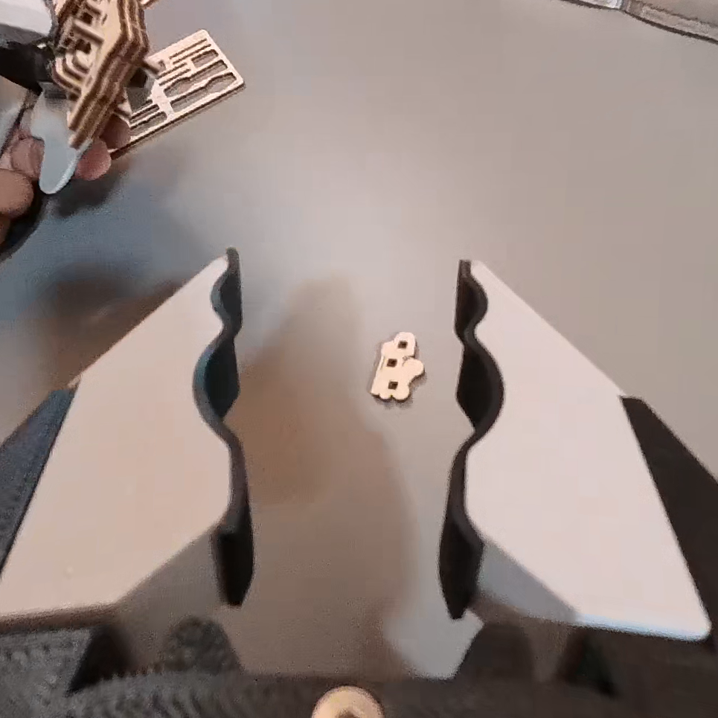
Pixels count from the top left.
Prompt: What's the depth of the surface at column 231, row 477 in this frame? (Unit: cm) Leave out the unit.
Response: 7.8

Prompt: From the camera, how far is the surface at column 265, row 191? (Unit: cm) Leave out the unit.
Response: 28.3

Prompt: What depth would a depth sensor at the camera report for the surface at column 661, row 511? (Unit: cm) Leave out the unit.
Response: 7.5

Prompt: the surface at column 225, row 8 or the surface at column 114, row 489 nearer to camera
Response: surface at column 114, row 489

